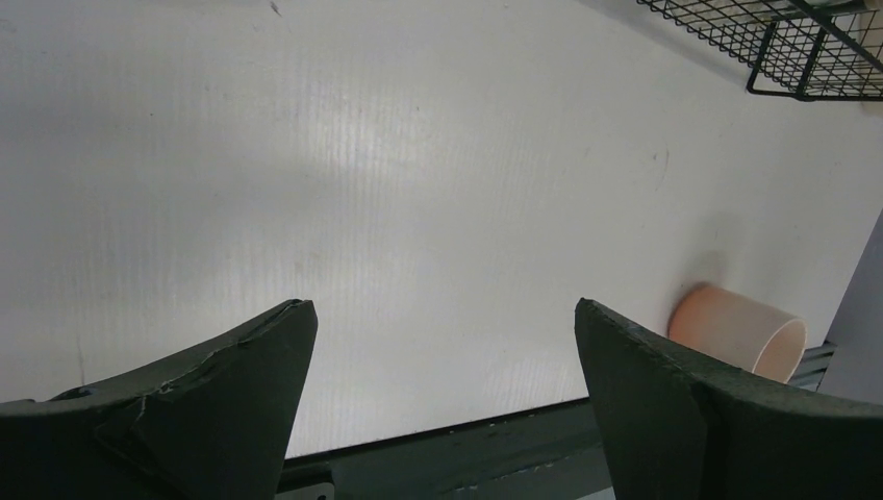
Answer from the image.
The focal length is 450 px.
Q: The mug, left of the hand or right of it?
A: Looks like right.
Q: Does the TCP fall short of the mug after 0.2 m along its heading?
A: No.
